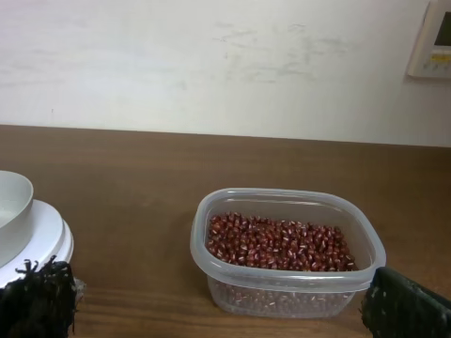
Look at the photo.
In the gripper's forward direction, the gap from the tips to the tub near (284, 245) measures 15.7 centimetres.
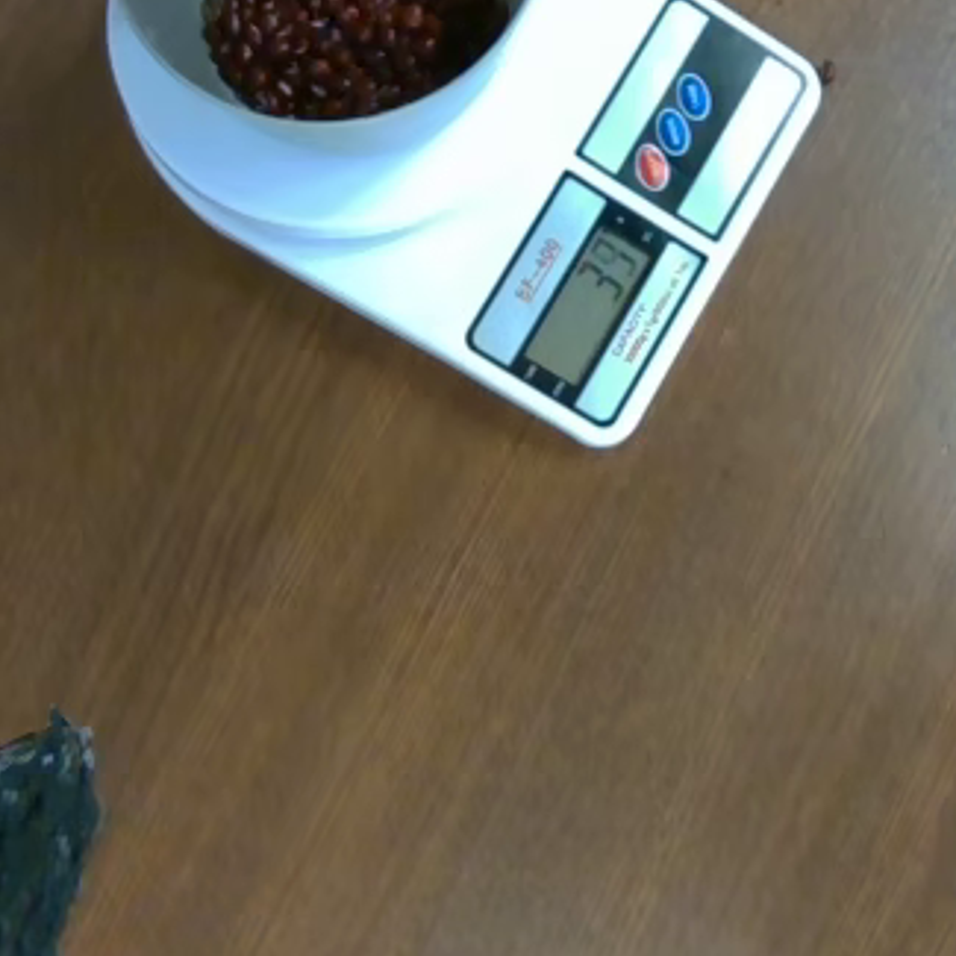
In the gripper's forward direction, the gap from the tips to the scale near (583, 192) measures 25.1 centimetres.
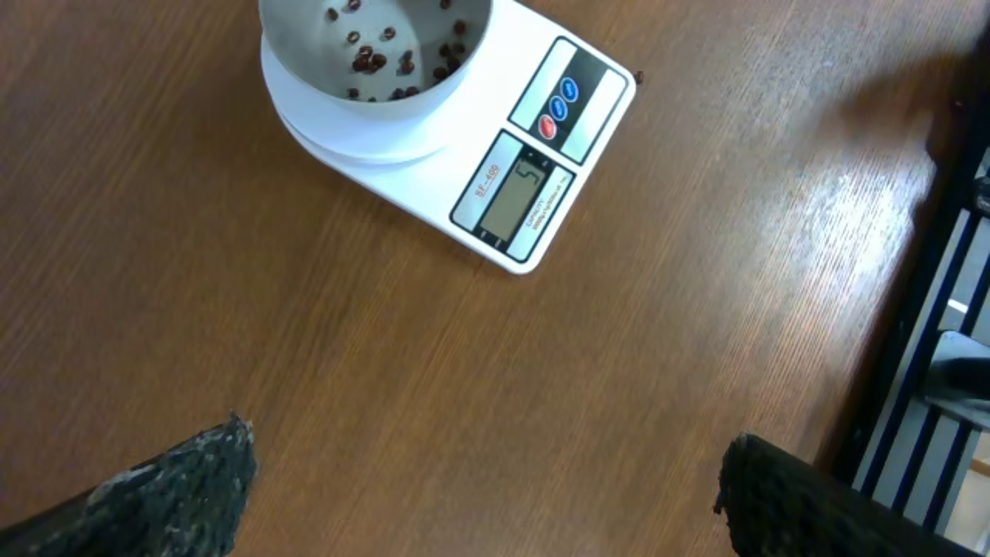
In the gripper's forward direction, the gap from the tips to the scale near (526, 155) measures 24.7 centimetres.
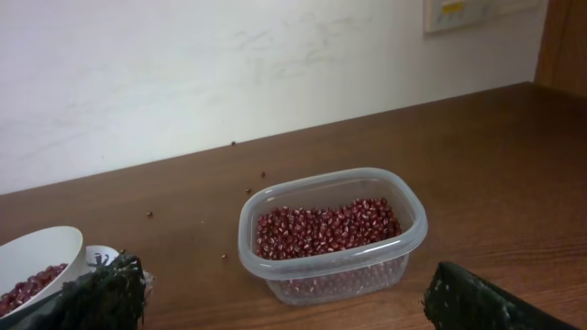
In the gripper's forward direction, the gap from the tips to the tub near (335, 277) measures 11.0 centimetres.
